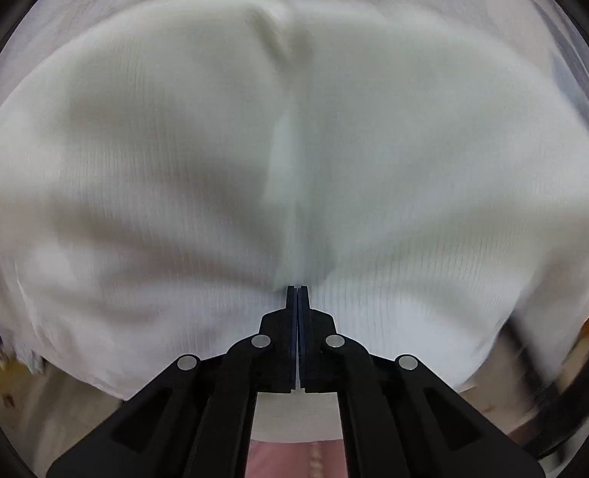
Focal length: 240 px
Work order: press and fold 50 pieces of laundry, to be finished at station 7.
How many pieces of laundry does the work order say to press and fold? The work order says to press and fold 50 pieces.
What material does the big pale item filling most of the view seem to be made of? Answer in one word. Fabric
Checking: how far is the large white ribbed garment at (x=181, y=165) from the spot at pixel (x=283, y=182) in m? 0.047
How far does the camera sit from the spot at pixel (x=286, y=280) in m? 0.120
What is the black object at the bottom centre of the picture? It is a two-fingered gripper with its finger tips close together.
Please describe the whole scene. A close-up view looks past a black gripper at a large piece of white ribbed cloth with soft folds. The cloth fills most of the picture, and there is something pink below it at the bottom. Blurry parts of the surroundings show around the edges.
